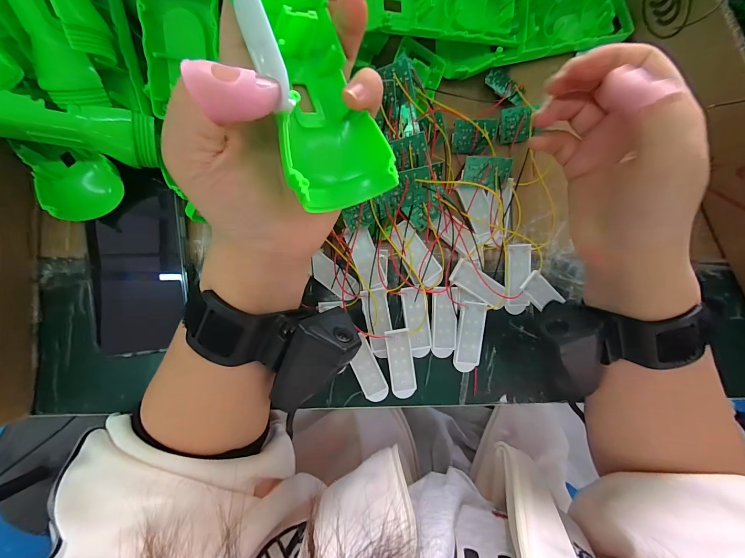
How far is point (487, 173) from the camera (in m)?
0.250
